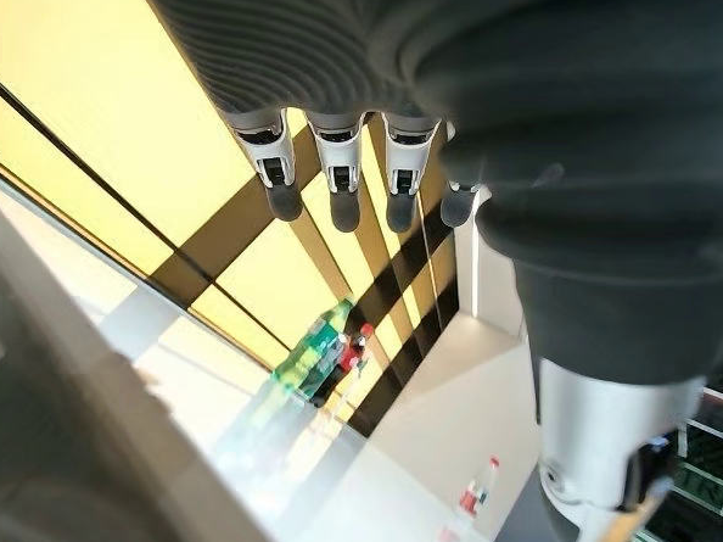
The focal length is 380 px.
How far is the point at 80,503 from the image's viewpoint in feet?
0.41

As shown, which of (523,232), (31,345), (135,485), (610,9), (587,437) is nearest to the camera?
(610,9)

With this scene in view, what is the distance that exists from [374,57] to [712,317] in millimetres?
72

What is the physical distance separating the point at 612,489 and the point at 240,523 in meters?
0.10

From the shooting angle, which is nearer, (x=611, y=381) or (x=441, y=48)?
(x=441, y=48)

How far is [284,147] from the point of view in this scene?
0.460 feet

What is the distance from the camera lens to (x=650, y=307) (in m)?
0.07

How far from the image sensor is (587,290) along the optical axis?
0.07m

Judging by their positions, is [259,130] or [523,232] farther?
[259,130]

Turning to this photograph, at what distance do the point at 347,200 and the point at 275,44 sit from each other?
4.30 inches

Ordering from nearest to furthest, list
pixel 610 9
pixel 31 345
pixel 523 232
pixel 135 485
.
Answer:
pixel 610 9
pixel 523 232
pixel 135 485
pixel 31 345

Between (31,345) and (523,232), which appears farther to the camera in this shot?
(31,345)

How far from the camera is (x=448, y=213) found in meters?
0.17

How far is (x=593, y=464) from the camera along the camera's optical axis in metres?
0.10

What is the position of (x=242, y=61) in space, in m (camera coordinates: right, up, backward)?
(-0.023, 0.040, -0.077)

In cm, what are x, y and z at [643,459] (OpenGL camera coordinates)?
(7.0, -4.7, -9.2)

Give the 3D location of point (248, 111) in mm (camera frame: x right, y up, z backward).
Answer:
(-28, 39, -98)

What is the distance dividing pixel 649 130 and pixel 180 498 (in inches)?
5.65

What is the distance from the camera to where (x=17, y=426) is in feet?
0.51

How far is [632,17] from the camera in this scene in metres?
0.04

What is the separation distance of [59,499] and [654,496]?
7.41 inches

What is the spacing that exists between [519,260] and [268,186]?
114 mm

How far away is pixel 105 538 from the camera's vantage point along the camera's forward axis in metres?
0.12
